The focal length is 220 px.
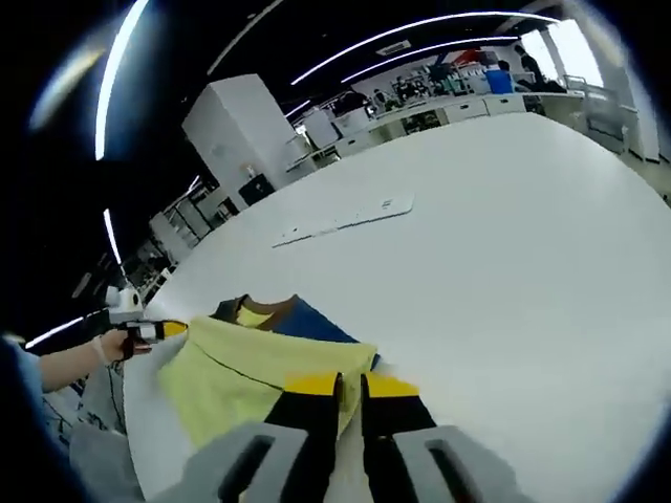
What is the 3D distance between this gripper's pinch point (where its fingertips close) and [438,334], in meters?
0.054

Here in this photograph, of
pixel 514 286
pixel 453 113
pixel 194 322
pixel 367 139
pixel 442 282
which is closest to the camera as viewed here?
pixel 514 286

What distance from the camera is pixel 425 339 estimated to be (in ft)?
0.466

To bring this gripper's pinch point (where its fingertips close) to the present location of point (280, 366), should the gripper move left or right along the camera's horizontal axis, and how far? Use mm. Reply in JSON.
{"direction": "left", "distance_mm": 63}

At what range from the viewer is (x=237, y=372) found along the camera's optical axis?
18.7 cm

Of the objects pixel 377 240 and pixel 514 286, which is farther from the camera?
pixel 377 240

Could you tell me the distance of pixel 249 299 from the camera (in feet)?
0.981

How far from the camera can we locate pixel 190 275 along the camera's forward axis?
0.740 metres

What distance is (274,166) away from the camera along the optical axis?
2.389 metres

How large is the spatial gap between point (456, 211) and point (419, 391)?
0.662ft

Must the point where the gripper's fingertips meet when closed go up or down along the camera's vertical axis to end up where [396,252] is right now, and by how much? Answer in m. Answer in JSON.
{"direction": "up", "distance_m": 0.072}

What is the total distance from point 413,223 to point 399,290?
105 millimetres

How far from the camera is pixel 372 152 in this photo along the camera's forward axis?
0.708 meters

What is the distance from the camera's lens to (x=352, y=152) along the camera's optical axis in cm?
197.0

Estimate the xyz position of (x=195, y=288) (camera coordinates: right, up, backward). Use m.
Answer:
(-0.438, -0.062, -0.536)

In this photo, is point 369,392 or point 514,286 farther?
point 514,286

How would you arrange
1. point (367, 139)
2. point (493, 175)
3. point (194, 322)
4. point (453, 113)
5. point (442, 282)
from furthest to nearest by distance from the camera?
point (367, 139) → point (453, 113) → point (194, 322) → point (493, 175) → point (442, 282)

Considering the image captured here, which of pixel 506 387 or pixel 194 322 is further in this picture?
pixel 194 322

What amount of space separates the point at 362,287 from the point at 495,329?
129mm

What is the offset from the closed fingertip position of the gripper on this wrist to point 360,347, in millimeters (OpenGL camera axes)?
(-2, 2, -13)

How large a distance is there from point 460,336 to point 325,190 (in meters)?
0.527

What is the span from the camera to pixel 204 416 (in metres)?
0.154

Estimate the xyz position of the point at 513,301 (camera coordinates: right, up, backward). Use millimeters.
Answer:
(118, -24, -123)

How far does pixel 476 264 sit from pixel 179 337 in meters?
0.439

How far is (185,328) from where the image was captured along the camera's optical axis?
30.6cm

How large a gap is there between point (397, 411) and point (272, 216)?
0.684 m

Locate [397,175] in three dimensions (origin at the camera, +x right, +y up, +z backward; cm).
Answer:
(10.2, 18.2, -40.4)
